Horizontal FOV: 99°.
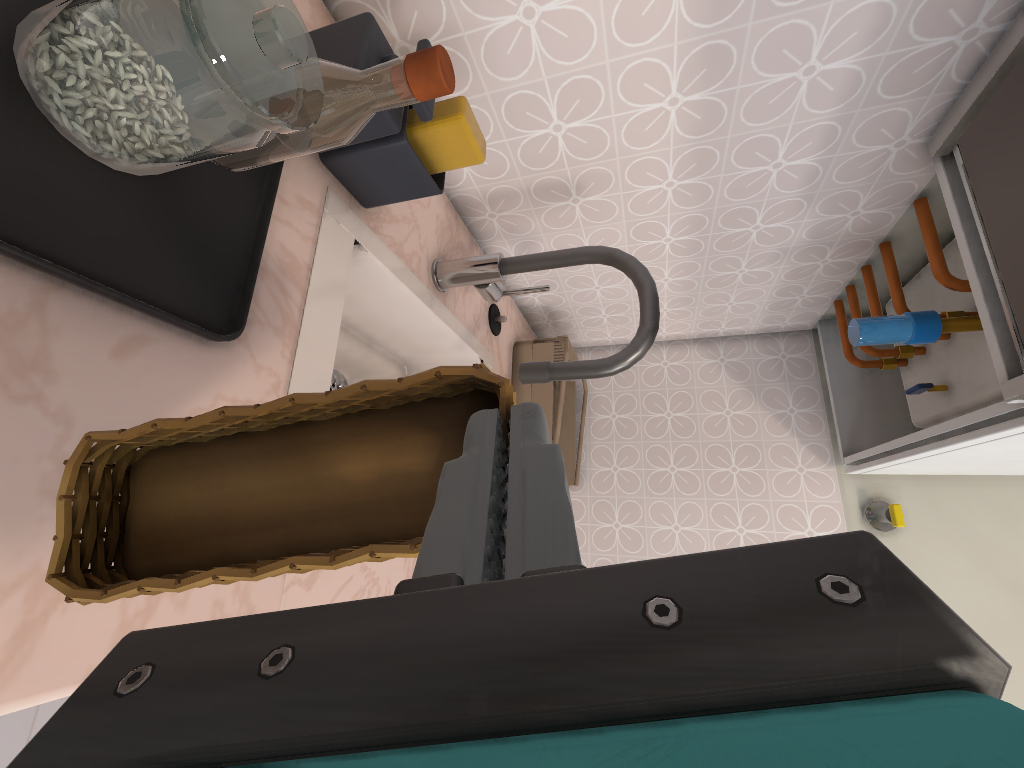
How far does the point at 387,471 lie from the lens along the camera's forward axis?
0.562 ft

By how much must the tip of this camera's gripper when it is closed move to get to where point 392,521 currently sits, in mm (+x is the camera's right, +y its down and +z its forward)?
(-45, 35, 14)

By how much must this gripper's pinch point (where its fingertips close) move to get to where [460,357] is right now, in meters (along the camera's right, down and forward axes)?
(-0.097, -0.067, 0.684)

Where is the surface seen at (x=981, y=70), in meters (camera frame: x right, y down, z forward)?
(0.536, -0.358, 0.503)

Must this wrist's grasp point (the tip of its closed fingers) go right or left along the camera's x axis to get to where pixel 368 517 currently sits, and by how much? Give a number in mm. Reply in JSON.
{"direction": "left", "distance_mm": 54}

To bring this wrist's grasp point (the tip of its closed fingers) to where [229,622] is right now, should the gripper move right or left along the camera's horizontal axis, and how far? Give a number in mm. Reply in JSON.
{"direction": "left", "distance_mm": 42}

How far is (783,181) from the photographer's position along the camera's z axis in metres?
0.683

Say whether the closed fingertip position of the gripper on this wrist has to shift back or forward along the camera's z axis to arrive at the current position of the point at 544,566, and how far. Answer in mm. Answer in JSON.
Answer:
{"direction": "back", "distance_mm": 72}

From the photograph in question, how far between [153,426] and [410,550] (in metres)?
0.110

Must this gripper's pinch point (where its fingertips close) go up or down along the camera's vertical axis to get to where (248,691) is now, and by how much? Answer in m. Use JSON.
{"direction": "down", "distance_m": 0.022}

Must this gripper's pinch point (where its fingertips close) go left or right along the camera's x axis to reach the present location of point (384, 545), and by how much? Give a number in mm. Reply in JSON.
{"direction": "left", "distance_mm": 40}

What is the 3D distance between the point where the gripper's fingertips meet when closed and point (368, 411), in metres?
0.064

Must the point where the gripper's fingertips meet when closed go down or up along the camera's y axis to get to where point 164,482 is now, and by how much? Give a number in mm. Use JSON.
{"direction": "down", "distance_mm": 25}

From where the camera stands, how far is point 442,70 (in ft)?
0.884

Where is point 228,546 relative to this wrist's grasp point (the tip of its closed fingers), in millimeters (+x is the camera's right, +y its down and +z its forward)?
(-110, 47, 20)

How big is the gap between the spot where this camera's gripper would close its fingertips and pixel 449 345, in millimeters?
644

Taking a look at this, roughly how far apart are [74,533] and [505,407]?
166mm

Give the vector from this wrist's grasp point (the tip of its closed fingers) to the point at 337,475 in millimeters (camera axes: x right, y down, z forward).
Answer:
(-68, 20, 22)

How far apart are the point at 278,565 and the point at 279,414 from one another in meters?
0.055

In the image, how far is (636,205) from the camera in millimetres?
747
